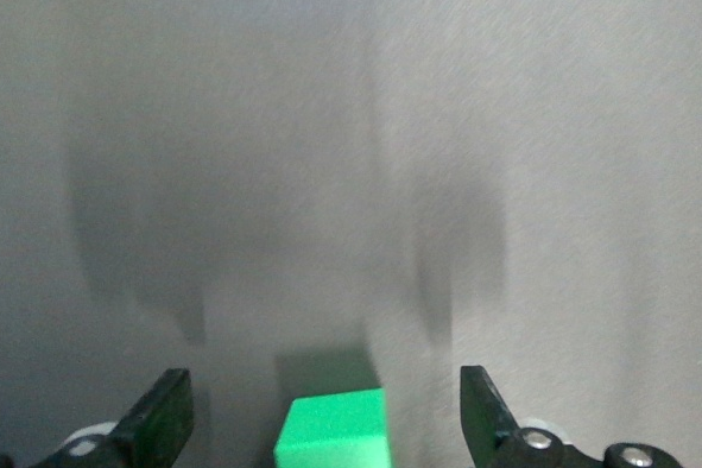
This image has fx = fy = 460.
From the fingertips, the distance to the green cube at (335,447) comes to 2.7 centimeters.
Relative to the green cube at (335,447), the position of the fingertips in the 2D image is higher.
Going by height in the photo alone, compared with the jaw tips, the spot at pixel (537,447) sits lower.
